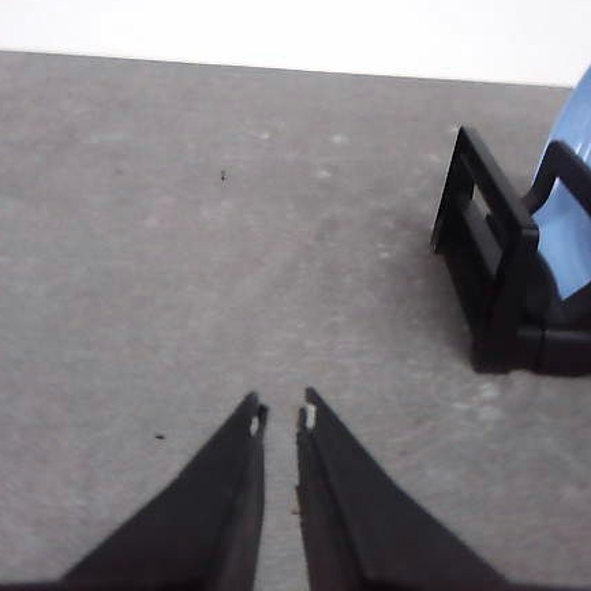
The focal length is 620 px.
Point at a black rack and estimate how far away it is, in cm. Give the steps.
Location: (524, 325)
Edges: (563, 374), (573, 153)
Span in the image = sqrt((573 - 563)^2 + (374 - 153)^2) = 221 px
True span: about 11.9 cm
Distance = focal length * true span / span in the image = 620 * 11.9 / 221 = 33.4 cm
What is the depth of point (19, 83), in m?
0.612
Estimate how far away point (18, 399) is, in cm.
27.0
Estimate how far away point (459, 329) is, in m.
0.333
